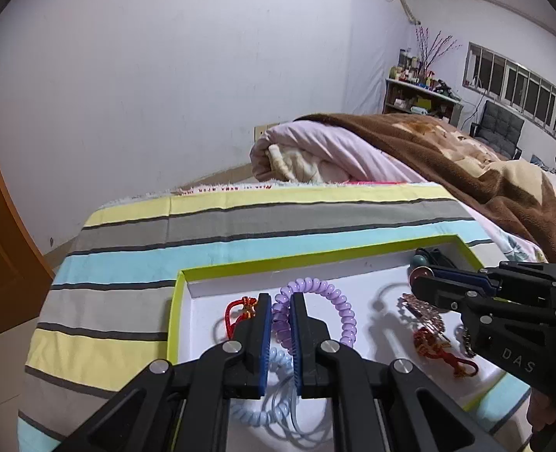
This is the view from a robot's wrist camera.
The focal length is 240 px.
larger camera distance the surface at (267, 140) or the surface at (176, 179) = surface at (176, 179)
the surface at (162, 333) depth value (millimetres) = 154
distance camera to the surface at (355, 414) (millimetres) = 43
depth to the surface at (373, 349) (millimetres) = 149
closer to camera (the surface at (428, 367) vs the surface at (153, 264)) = surface at (428, 367)
